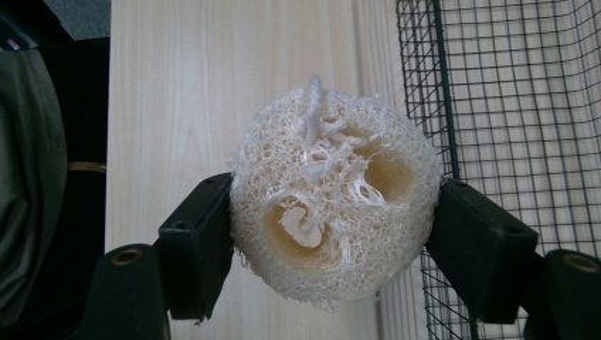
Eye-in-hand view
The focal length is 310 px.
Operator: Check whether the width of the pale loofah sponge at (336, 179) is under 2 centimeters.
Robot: Nope.
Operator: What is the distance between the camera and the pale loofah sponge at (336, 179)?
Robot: Approx. 7.0 centimeters.
